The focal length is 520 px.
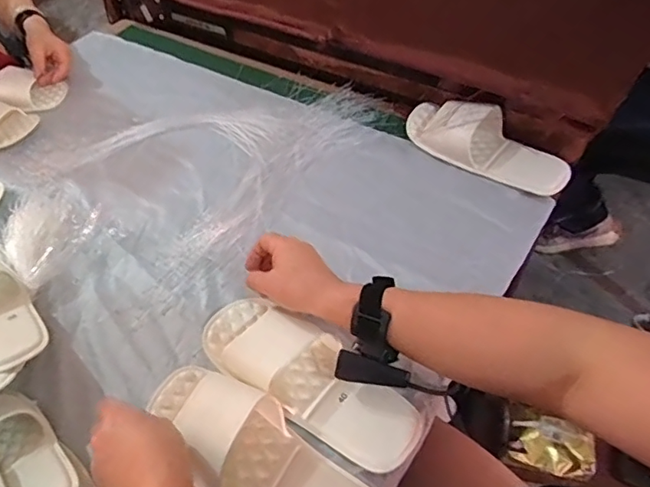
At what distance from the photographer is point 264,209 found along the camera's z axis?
0.724 meters

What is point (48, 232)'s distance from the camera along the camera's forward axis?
66.5 centimetres

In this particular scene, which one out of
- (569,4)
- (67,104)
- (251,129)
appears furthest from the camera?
(569,4)

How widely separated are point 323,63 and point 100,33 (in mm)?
509

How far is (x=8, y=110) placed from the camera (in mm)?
859

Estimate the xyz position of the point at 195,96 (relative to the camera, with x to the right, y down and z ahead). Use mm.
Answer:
(-232, -263, 927)

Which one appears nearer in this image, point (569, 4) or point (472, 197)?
point (472, 197)

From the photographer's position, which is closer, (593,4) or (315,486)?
(315,486)

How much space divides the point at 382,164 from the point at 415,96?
6.41 inches

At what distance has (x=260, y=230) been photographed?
702 mm

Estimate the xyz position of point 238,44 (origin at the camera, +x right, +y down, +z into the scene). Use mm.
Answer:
(-169, -386, 1016)

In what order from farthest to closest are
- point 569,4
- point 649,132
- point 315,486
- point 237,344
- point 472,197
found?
point 569,4 > point 649,132 > point 472,197 > point 237,344 > point 315,486

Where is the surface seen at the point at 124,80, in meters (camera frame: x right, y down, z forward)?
(-0.400, -0.325, 1.024)

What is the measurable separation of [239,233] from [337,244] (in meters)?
0.132

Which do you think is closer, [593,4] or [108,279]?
[108,279]

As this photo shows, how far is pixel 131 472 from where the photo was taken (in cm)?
39.6

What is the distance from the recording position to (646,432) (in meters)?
0.358

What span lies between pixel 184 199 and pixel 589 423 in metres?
0.567

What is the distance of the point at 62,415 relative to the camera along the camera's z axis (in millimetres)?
542

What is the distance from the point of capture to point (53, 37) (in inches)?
36.39

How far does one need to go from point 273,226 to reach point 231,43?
49.5 cm

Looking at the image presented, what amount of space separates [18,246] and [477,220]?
60.5 centimetres

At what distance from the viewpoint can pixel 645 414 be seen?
1.171 feet
